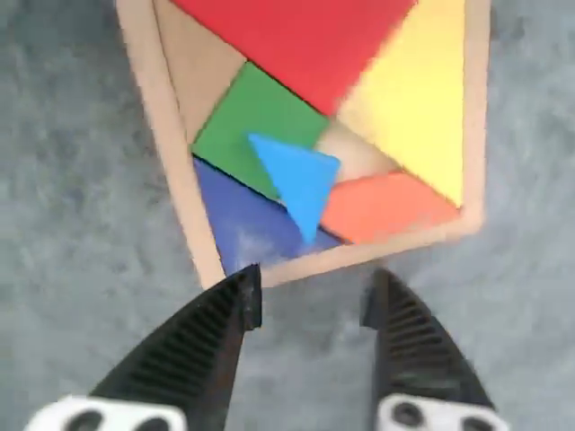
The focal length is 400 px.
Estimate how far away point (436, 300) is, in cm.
19.4
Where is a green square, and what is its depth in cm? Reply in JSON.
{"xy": [248, 126], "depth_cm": 14.0}
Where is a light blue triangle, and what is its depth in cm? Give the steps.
Position in the image: (297, 175)
Edge pixels: (277, 190), (336, 158)
Apparent size = sqrt((336 - 277)^2 + (190 - 158)^2) = 67 px
True size: about 2.4 cm
Depth = focal length * true size / apparent size = 400 * 2.4 / 67 = 14.3 cm
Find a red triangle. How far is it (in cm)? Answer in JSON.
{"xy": [306, 35], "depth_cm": 13.4}
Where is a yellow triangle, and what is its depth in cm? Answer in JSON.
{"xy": [423, 117], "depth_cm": 15.4}
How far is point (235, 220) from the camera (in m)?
0.152
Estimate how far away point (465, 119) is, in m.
0.158
